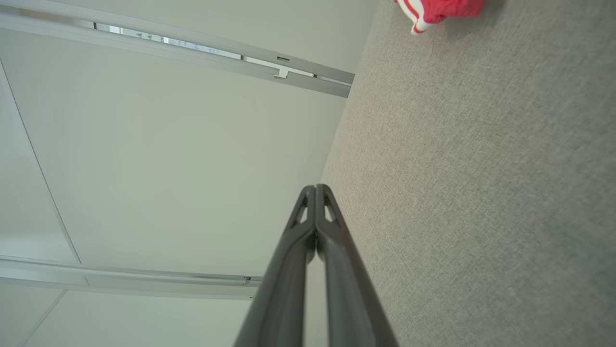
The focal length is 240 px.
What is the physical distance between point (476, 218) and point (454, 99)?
89 mm

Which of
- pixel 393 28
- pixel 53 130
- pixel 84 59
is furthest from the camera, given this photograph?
pixel 53 130

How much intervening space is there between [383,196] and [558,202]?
0.145m

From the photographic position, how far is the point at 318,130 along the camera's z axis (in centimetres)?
80.9

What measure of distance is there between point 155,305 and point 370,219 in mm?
1241

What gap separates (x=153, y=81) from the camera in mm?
687

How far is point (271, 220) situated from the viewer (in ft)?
3.323

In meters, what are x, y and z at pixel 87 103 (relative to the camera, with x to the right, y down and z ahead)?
(-0.668, -0.209, 0.702)

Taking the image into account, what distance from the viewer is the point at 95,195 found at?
883 mm

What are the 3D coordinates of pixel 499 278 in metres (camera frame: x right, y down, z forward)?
(0.112, 0.062, 0.133)

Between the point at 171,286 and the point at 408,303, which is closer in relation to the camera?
the point at 408,303

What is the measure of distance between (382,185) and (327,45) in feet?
1.854

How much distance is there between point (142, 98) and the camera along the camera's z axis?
708 millimetres

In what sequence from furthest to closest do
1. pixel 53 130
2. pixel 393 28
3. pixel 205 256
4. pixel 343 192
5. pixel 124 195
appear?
pixel 205 256 > pixel 124 195 > pixel 53 130 > pixel 343 192 > pixel 393 28

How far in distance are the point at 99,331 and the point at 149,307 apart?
0.643ft

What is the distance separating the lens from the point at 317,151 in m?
0.852

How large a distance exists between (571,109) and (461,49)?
0.091 metres

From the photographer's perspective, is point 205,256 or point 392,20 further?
point 205,256

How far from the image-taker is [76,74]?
0.655 m

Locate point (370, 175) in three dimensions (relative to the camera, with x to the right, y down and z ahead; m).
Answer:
(0.076, 0.004, 0.279)

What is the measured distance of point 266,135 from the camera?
0.804 metres

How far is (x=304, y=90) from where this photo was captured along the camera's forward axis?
736 millimetres

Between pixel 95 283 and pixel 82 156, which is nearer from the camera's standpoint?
pixel 82 156
